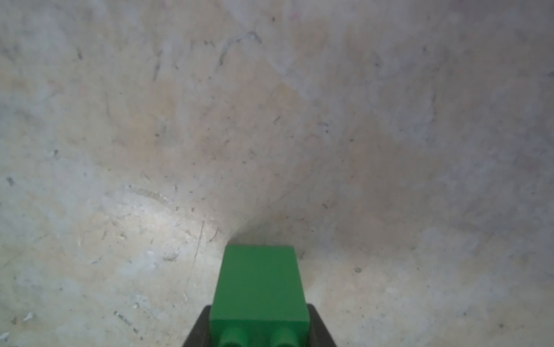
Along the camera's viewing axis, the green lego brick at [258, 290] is 0.086 meters out.
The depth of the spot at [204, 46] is 0.088 meters.
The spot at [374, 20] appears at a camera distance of 0.089 meters.
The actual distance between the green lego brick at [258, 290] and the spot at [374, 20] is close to 0.098 meters.
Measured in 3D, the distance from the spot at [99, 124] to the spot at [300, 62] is 0.084 meters.
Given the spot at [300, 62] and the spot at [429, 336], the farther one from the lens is the spot at [429, 336].
